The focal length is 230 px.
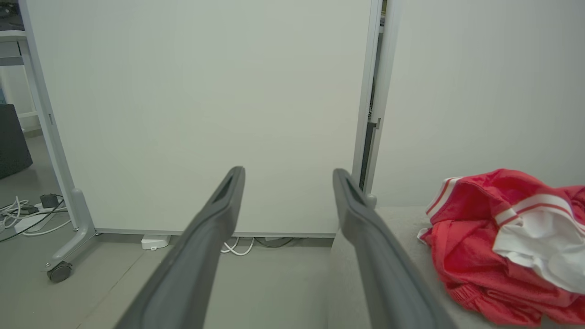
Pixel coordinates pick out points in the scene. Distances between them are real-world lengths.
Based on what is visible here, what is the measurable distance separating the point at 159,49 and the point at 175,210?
0.52 metres

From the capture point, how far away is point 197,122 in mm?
679

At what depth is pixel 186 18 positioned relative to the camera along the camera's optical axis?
58.3cm

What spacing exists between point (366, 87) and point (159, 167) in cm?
69.7

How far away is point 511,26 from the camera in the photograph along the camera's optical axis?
571mm

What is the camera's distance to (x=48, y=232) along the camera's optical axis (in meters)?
0.90

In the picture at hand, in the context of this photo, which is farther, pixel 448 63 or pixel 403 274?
pixel 448 63

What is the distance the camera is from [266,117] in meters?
0.67

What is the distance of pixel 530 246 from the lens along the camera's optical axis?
217mm

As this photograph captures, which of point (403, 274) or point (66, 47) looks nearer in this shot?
point (403, 274)

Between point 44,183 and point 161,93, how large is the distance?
4.851 feet

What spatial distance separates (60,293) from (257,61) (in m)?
0.92

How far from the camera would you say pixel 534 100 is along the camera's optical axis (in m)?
0.64

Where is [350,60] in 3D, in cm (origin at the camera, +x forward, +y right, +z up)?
(61.7, 16.5, 28.6)

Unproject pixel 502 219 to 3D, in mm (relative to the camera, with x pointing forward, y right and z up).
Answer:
(239, 237, -62)

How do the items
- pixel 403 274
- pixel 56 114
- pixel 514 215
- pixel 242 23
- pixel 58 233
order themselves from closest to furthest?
pixel 403 274 → pixel 514 215 → pixel 242 23 → pixel 56 114 → pixel 58 233

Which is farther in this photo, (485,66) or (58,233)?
(58,233)

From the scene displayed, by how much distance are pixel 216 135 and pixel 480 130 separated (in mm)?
822

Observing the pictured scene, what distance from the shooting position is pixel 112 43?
602 millimetres

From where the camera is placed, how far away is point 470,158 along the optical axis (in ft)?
2.33

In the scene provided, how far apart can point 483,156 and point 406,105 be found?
12.84 inches

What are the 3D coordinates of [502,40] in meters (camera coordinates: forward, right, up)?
(0.585, 0.587, 0.340)

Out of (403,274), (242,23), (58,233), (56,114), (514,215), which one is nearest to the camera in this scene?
(403,274)
